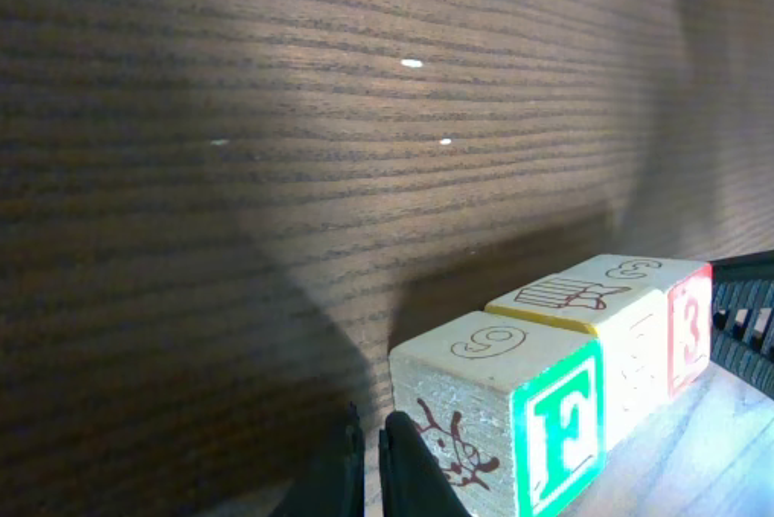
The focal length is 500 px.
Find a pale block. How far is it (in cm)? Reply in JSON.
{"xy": [498, 391], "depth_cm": 8.2}
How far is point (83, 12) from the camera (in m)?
0.06
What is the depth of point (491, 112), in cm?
11.7
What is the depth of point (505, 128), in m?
0.12
